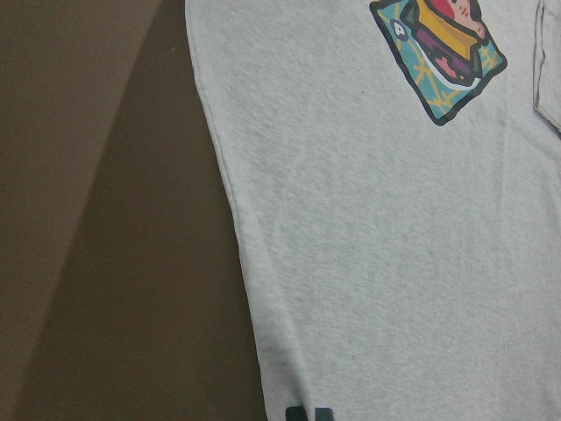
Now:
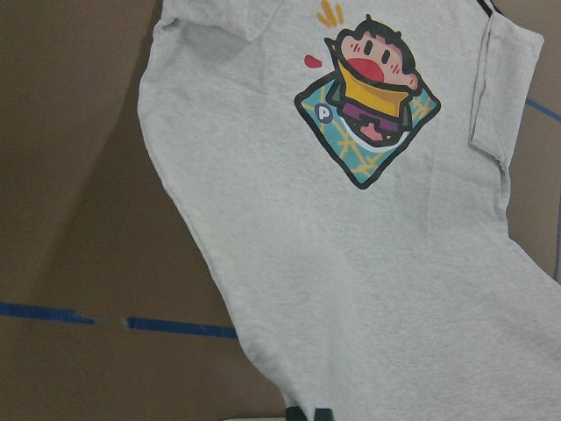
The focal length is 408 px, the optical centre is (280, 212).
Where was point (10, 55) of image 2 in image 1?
out of view
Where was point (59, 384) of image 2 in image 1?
out of view
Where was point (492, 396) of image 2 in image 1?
out of view
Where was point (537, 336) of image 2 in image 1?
out of view
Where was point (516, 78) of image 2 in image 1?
out of view
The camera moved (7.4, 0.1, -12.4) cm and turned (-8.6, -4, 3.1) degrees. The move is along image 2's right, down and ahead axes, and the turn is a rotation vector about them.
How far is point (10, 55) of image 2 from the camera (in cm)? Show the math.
Same point in image 1: out of view, so can't triangulate
Estimated depth ~ 32.3 cm
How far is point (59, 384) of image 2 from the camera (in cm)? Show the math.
Same point in image 1: out of view, so can't triangulate
Estimated depth ~ 31.9 cm
